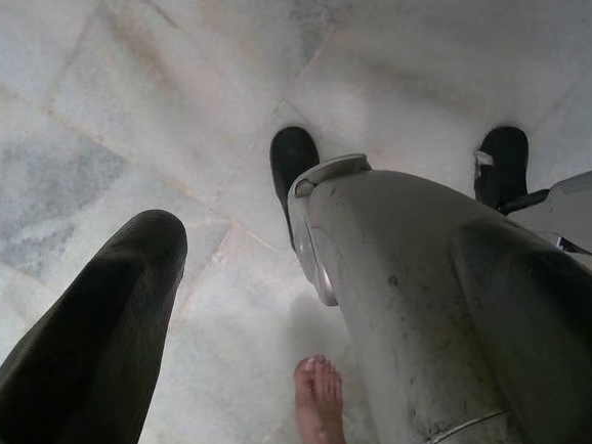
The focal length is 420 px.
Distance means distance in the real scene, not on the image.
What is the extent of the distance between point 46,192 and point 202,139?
0.24 meters

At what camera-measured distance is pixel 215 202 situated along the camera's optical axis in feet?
1.95

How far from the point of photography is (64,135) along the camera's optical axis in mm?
565

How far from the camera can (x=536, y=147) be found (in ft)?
1.95

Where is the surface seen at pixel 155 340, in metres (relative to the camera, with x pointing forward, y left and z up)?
(0.078, 0.026, -0.022)

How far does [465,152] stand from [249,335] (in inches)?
16.45

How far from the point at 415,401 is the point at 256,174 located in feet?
1.67

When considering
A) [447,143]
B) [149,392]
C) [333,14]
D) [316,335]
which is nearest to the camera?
[149,392]

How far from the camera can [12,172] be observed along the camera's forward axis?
576mm

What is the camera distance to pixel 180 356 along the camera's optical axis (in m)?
0.65

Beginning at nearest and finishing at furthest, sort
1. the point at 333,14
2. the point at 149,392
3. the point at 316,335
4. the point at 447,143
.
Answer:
the point at 149,392 < the point at 333,14 < the point at 447,143 < the point at 316,335

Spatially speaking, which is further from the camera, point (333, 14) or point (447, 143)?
point (447, 143)

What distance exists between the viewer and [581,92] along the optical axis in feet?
1.89

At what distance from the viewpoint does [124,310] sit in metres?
0.07

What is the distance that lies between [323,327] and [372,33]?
430mm

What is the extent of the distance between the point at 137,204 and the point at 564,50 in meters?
0.63

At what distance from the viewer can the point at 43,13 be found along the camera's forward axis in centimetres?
52.8

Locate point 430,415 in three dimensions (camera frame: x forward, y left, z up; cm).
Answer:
(9.4, -3.0, -4.3)

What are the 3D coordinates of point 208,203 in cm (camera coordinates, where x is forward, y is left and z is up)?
(59.4, 12.5, 2.7)

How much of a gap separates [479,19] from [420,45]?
0.08m

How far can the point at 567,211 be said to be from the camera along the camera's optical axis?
38.8 centimetres

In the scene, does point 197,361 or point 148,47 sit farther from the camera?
point 197,361

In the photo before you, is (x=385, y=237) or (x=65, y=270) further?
(x=65, y=270)
